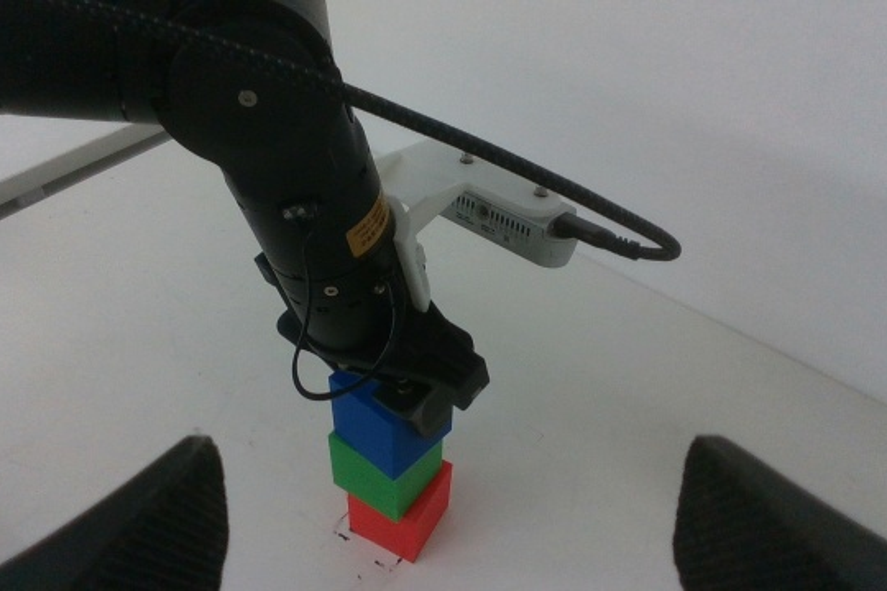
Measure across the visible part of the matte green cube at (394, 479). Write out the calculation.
Physical size ~ 5.7 cm
Opposite edges: (334, 475), (428, 482)
Size in pixels = sqrt((428 - 334)**2 + (482 - 475)**2) = 94 px
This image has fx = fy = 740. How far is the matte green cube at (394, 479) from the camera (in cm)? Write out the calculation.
Distance from the camera = focal length * physical size / size in pixels = 740 * 5.7 / 94 = 44.9 cm
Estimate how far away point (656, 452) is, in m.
0.56
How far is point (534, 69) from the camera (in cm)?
65.3
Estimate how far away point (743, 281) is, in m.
0.63
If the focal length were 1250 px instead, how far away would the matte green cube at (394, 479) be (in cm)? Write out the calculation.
Distance from the camera = focal length * physical size / size in pixels = 1250 * 5.7 / 94 = 75.8 cm
